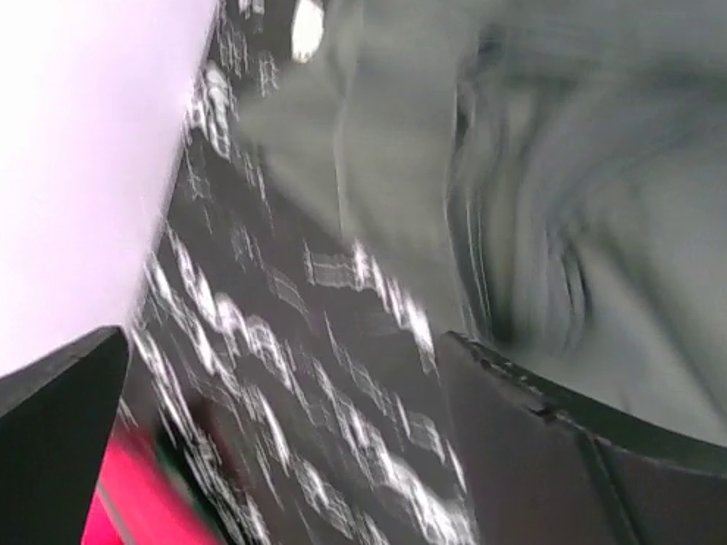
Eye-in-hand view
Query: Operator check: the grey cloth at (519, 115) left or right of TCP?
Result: right
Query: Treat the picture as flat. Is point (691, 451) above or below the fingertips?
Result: below
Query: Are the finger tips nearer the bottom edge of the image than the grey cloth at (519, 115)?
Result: yes
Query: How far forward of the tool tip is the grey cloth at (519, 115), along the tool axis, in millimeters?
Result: 136 mm
